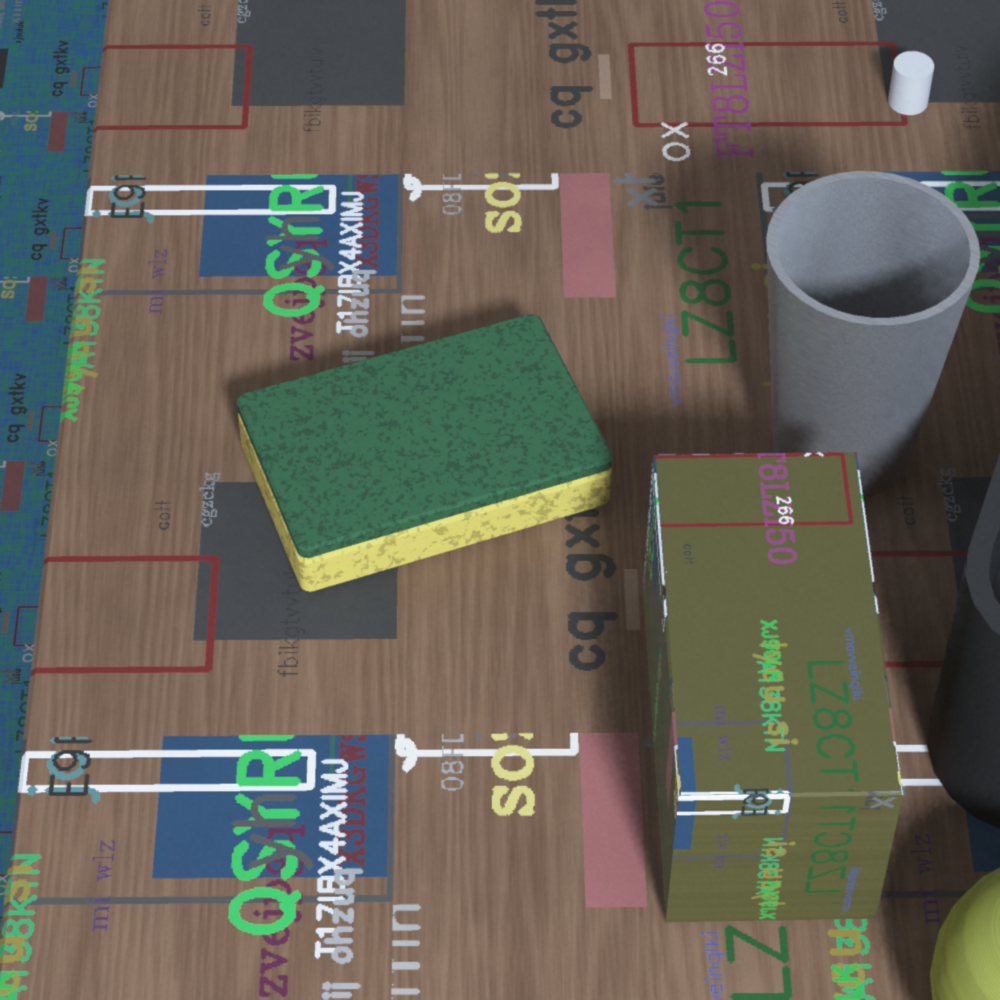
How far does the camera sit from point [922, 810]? 85 cm.
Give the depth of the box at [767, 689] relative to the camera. 79 cm.
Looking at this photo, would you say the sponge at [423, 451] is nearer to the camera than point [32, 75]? Yes.
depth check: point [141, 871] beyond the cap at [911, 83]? No.
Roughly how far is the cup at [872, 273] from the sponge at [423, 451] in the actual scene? 16 cm.
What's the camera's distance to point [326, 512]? 89 cm.
